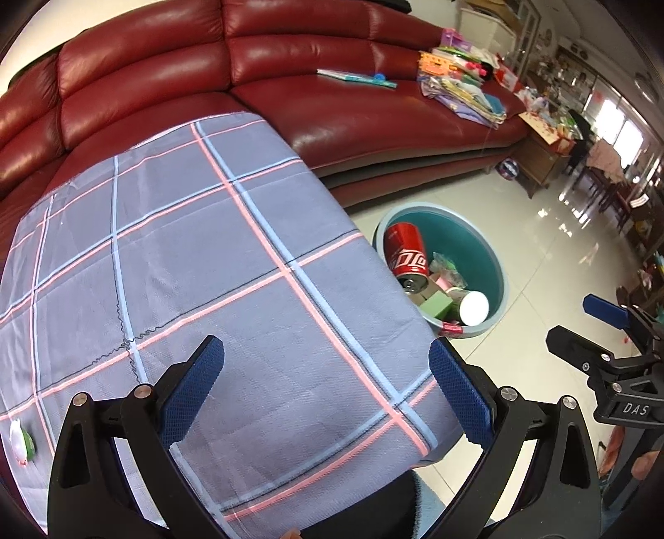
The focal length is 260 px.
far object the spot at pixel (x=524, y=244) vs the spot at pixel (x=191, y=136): spot at pixel (x=524, y=244)
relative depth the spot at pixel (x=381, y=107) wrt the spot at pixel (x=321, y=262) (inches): 17.2
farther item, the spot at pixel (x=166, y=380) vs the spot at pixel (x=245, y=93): spot at pixel (x=245, y=93)
